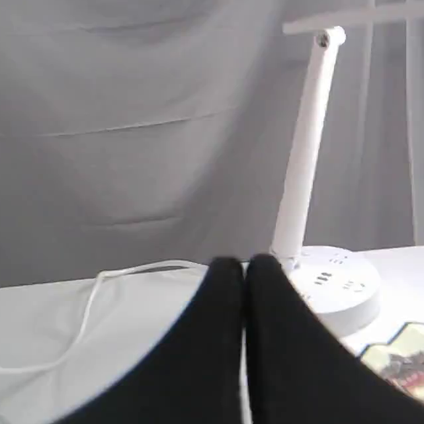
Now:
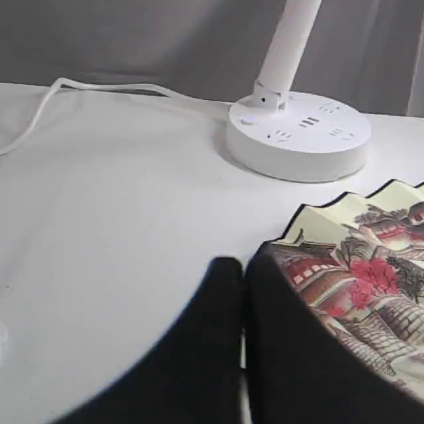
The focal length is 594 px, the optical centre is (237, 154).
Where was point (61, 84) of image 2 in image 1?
[103, 277]
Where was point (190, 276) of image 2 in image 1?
out of view
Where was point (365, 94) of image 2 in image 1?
[370, 200]
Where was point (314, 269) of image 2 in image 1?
out of view
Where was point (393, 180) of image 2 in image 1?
[408, 323]
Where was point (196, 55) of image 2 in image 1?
[207, 193]
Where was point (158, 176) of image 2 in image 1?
hidden
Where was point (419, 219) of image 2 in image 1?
out of view
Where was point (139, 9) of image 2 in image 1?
[148, 162]
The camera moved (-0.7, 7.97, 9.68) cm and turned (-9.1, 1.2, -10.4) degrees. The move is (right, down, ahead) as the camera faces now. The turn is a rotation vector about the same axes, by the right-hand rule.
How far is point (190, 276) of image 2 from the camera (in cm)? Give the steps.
In image 1: out of view, so can't triangulate
Depth ≈ 42.9 cm
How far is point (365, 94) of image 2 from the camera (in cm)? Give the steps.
In image 1: (370, 200)
Lens distortion: small
With the camera's turn undone = (370, 200) rotated by (9.1, -1.2, 10.4) degrees = (355, 128)
Parallax in y = 128 − 94 = 34 px
Pixels from centre = 128 − 154 = -26 px
Depth = (focal length × move down − pixels from centre × move ahead) ÷ parallax = (594 × 7.97 − (-26) × 9.68) ÷ 34 = (4734.18 − (-251.68)) ÷ 34 = 4985.86 ÷ 34 = 146.6 cm
